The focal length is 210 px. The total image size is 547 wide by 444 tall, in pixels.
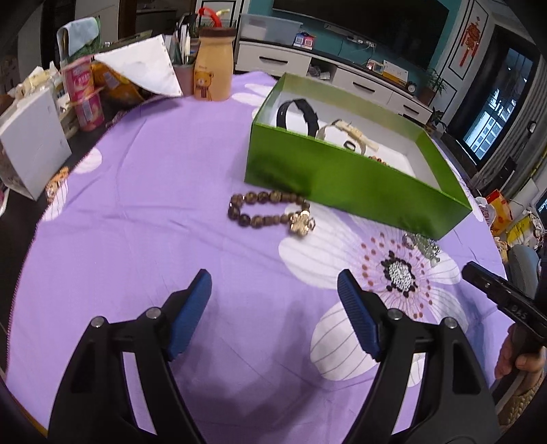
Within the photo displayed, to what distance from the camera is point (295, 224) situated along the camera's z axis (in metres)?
0.185

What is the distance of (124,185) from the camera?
0.598ft

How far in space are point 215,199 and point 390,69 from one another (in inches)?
93.31

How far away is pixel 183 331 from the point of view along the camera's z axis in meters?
0.071

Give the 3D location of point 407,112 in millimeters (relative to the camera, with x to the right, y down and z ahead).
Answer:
(1380, -1079, 1652)

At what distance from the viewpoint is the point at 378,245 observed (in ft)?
0.671

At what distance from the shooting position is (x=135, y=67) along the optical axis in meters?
0.236

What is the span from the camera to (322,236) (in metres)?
0.197

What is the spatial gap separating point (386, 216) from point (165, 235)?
227 mm

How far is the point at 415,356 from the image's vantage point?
5.30 inches

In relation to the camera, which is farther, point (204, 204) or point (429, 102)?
point (429, 102)

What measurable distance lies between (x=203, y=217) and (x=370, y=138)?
1.071 ft

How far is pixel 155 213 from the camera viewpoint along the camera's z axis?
173 millimetres

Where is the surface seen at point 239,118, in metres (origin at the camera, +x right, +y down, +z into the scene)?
(-0.052, -0.152, 0.297)

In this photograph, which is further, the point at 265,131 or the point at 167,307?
the point at 265,131

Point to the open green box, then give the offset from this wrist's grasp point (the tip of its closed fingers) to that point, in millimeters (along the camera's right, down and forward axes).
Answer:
(342,178), offset (64, -71, 56)

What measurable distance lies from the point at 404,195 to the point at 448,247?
150mm

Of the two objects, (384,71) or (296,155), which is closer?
(296,155)
